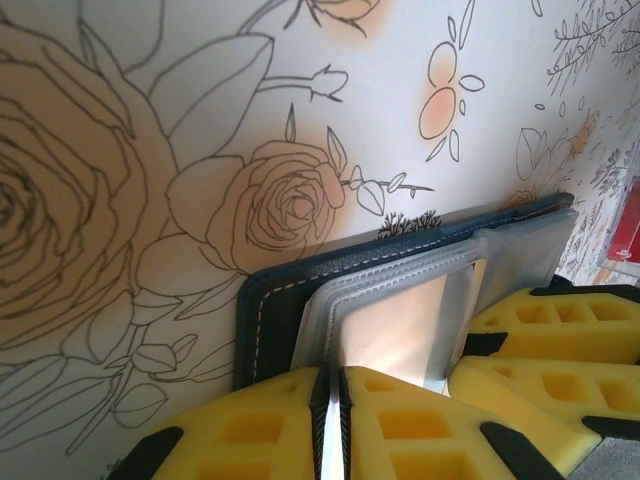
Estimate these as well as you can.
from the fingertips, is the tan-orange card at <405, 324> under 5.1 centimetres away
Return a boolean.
true

